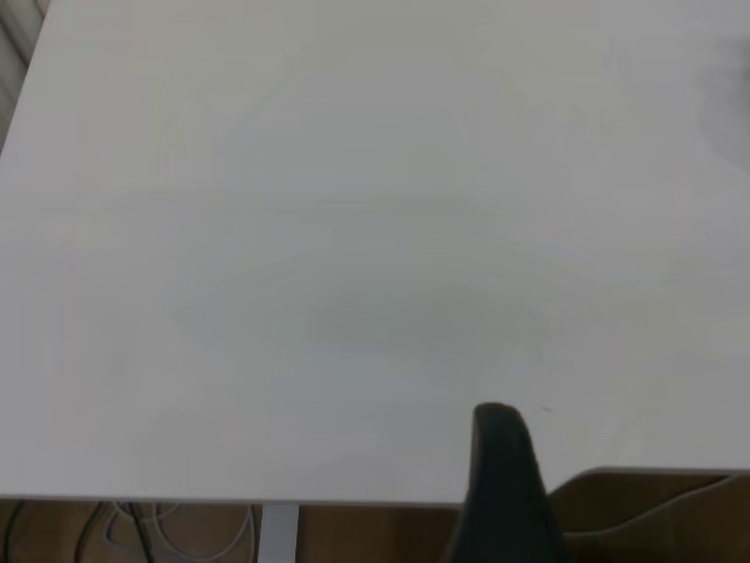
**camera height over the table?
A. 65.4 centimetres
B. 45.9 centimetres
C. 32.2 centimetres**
B

